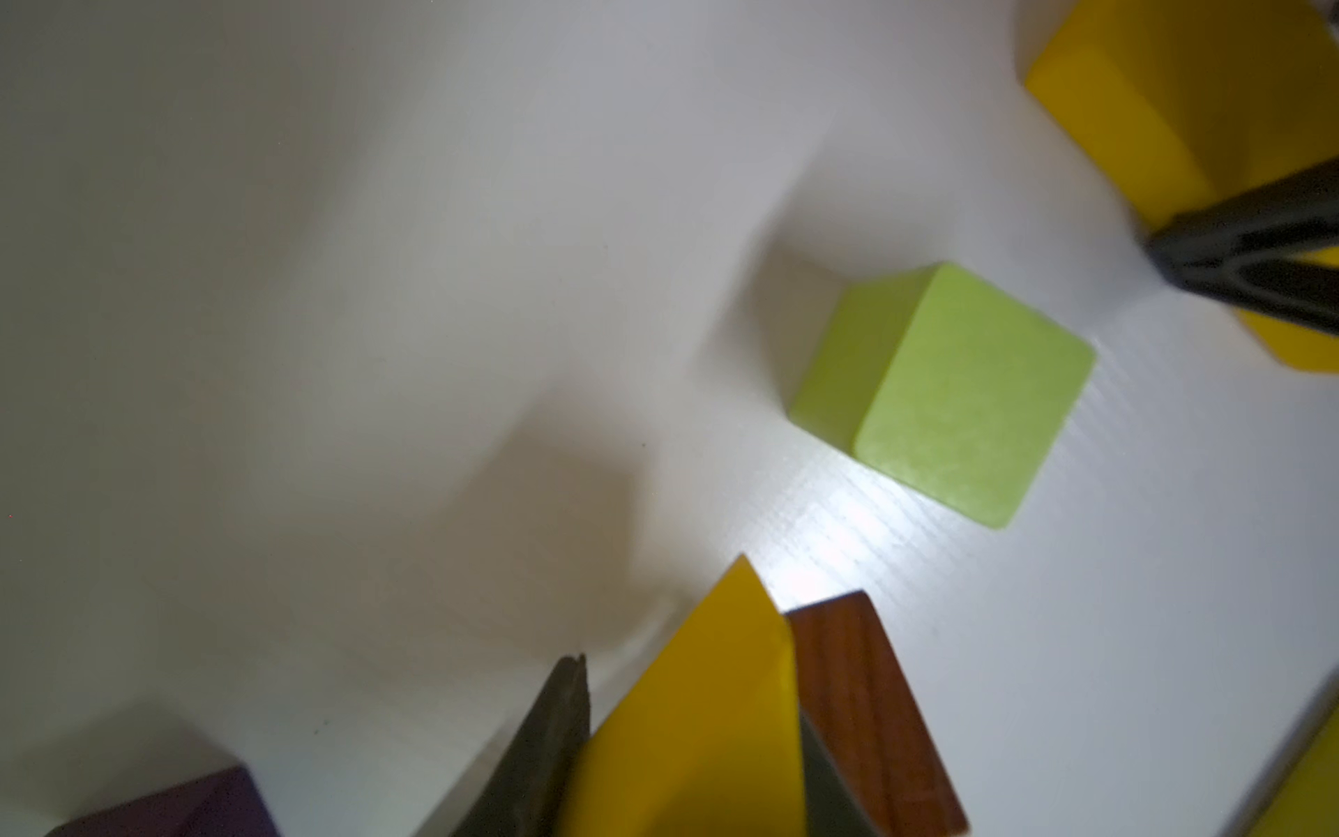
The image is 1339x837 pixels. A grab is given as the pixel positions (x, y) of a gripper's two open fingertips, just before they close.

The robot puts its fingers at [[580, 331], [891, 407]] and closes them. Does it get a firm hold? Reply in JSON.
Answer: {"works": false, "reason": "finger_hits_object"}

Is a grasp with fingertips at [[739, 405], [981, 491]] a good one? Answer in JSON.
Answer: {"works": true}

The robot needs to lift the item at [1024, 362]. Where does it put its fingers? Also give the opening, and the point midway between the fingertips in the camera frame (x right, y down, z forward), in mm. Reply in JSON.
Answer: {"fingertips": [[799, 504], [986, 250]], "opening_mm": 56, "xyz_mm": [43, -6, 90]}

